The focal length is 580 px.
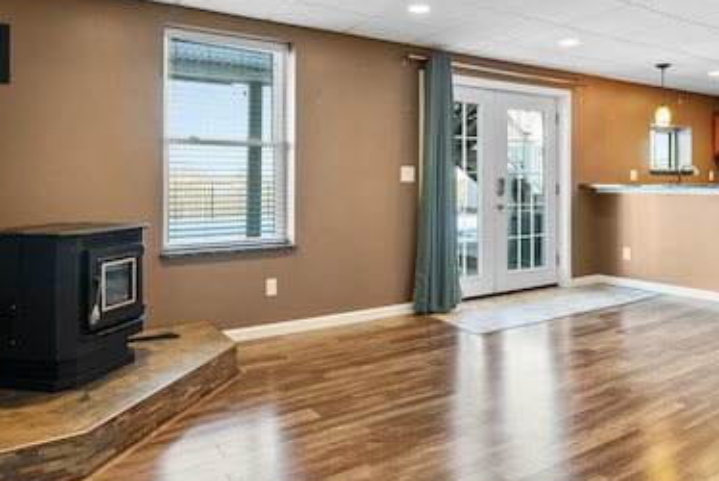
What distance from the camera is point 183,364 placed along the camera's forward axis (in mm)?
3426

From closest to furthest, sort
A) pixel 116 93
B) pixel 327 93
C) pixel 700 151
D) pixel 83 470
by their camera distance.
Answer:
1. pixel 83 470
2. pixel 116 93
3. pixel 327 93
4. pixel 700 151

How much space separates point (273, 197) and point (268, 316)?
0.95 metres

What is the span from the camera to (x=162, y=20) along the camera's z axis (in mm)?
4152

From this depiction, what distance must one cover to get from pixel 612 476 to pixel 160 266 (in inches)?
125

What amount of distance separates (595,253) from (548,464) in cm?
472

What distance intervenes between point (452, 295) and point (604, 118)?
124 inches

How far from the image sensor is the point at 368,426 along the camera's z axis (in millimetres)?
3027

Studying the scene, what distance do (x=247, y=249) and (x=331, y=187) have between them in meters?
0.87

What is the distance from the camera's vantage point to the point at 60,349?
3004 mm

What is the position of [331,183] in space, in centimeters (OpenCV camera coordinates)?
(-22, -49, 490)

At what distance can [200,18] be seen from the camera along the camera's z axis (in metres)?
4.27

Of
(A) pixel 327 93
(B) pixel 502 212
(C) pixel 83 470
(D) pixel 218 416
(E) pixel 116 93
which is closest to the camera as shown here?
(C) pixel 83 470

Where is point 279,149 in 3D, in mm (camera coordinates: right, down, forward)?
(-636, -756, 4734)

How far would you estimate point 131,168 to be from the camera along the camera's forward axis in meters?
4.14

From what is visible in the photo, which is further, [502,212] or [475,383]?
[502,212]

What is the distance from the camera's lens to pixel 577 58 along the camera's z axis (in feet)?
18.3

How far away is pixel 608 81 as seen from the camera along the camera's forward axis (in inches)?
261

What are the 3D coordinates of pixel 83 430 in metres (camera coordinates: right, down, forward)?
(-1.13, 0.77, 2.64)

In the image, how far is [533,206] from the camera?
627 centimetres

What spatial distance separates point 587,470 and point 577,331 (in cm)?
234

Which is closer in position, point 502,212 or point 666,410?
point 666,410

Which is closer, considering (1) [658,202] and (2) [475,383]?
(2) [475,383]
